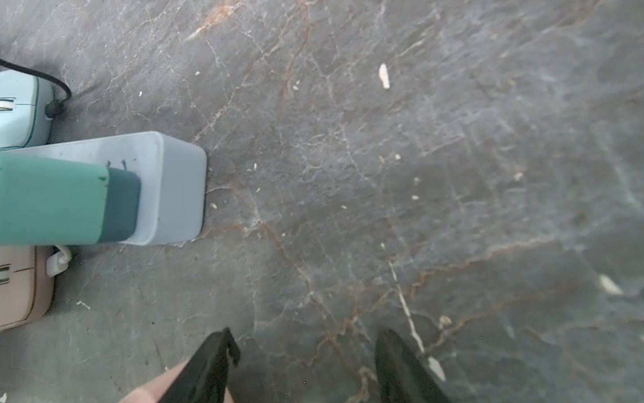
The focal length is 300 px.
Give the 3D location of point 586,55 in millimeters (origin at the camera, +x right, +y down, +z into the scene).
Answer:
(72, -38, 84)

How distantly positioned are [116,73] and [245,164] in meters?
0.124

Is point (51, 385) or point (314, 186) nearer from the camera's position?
point (314, 186)

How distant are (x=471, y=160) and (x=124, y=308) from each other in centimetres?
18.0

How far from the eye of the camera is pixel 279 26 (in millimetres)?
127

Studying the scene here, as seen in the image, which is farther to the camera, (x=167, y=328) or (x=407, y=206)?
(x=167, y=328)

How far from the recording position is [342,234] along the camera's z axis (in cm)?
11.1

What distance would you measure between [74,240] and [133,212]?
2.1cm

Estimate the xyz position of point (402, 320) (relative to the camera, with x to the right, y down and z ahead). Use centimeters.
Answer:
(2.5, 3.5, 10.2)

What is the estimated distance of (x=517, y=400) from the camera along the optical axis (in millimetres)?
89

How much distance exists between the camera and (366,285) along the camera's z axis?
10.7 cm

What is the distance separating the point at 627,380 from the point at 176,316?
0.157m

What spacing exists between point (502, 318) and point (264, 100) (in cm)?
11.1

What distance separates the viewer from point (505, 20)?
0.301 feet

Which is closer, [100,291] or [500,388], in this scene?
[500,388]

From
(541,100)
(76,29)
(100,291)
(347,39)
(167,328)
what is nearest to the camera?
(541,100)

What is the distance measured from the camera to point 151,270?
0.504 feet

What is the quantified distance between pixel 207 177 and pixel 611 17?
149mm

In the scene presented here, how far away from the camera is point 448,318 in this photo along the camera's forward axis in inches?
3.79

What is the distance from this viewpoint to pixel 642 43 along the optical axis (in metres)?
0.079

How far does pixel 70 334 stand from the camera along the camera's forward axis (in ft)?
0.594

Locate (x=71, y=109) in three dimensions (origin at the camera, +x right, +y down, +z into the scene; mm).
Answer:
(-180, -61, 200)

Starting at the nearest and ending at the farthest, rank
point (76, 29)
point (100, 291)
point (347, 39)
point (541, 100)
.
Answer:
point (541, 100) → point (347, 39) → point (100, 291) → point (76, 29)
